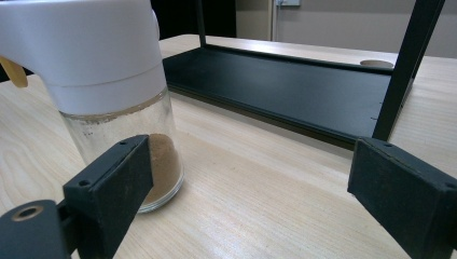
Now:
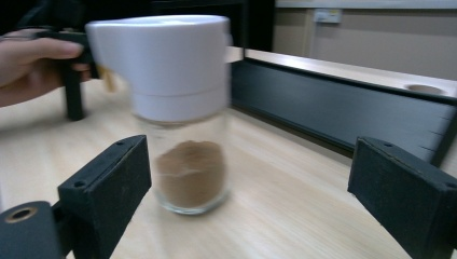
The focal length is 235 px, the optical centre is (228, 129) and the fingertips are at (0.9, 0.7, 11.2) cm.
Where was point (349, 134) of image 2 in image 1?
[309, 113]
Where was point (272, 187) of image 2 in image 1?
[232, 174]
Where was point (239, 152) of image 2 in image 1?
[195, 141]
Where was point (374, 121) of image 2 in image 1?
[331, 98]
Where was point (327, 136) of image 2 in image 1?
[288, 118]
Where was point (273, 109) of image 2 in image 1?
[232, 94]
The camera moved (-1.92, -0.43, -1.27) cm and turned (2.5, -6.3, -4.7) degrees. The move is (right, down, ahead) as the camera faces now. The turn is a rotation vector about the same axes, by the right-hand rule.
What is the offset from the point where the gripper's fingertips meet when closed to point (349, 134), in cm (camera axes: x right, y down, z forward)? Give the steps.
Same point in image 1: (309, 113)
Lens distortion: small, but the point shifts too little to triangulate reliably
Depth by eye ≈ 25.6 cm
Right of the camera = (x − centre x) × depth ÷ focal length = (349 − 228) × 25.6 ÷ 235 = 13.2 cm
Down from the camera = (y − centre y) × depth ÷ focal length = (134 − 129) × 25.6 ÷ 235 = 0.5 cm
From the fingertips = (right, down, depth) − fingertips = (13.2, 0.5, 25.6) − (0.9, 0.7, 11.2) = (12.3, -0.2, 14.4) cm
Would closing now pinch that exact spot? no
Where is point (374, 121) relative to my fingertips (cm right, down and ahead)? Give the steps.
Same point in image 1: (331, 98)
Lens distortion: small
Corrected for the turn = (331, 98) rotated by (-2.5, 6.3, 4.7) degrees = (365, 117)
Shift in x = 365 − 374 = -9 px, too small to triangulate
Depth by eye ≈ 26.9 cm
Right of the camera ≈ 16.9 cm
Down from the camera ≈ -0.9 cm
From the fingertips = (right, down, depth) − fingertips = (16.9, -0.9, 26.9) − (0.9, 0.7, 11.2) = (16.0, -1.6, 15.7) cm
Would closing now pinch that exact spot? no
